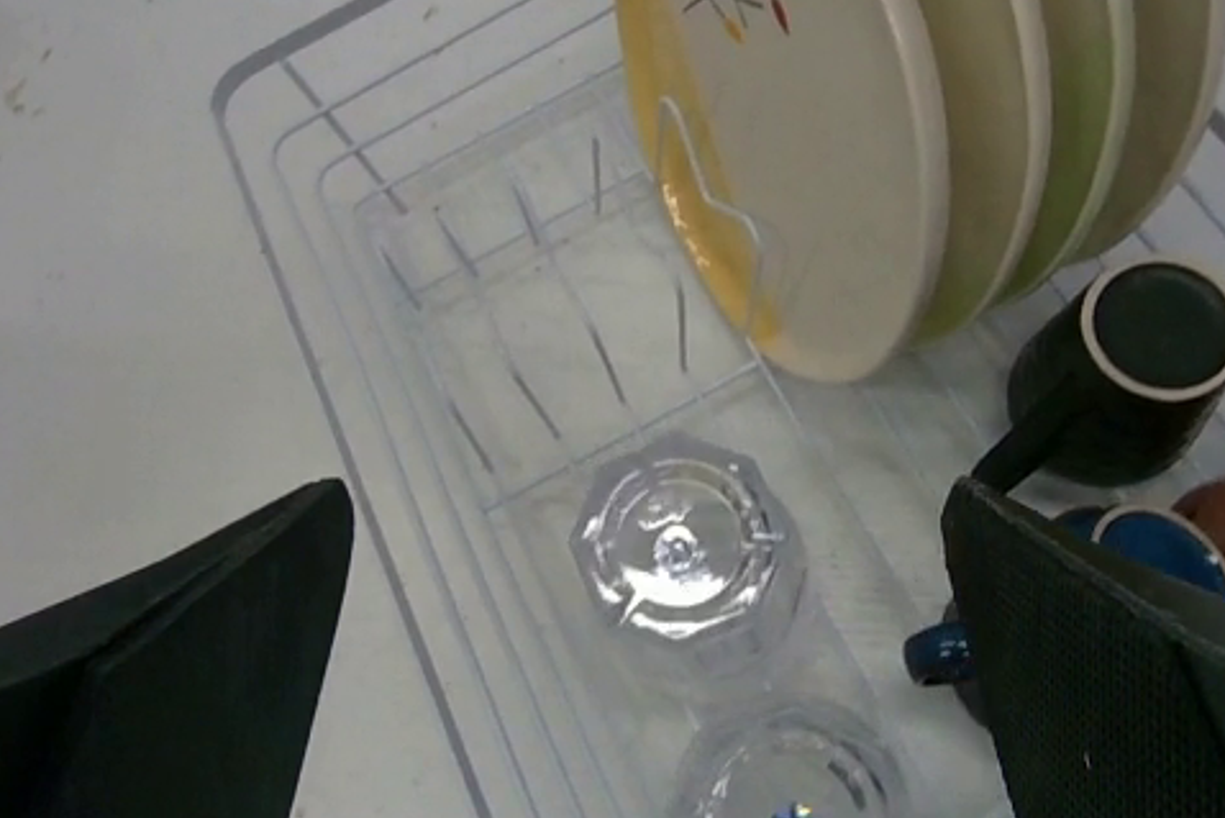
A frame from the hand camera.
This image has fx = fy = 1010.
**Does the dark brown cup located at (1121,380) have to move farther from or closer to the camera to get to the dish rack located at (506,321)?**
farther

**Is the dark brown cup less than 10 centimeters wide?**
yes

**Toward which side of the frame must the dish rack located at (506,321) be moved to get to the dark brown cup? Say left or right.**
right

